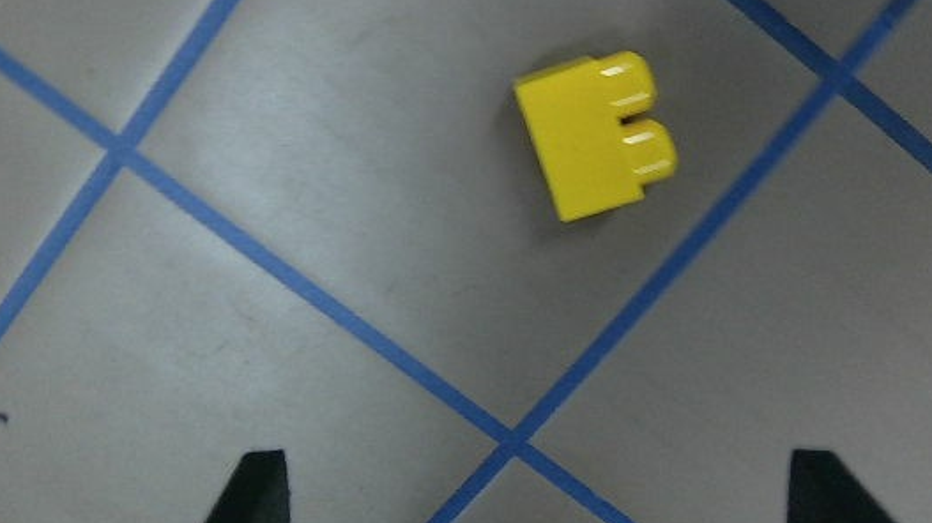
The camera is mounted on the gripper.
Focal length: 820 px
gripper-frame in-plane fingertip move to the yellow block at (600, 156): Right by 4 cm, up by 4 cm.
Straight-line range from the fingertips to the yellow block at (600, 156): 20 cm.
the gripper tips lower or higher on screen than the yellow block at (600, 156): Lower.
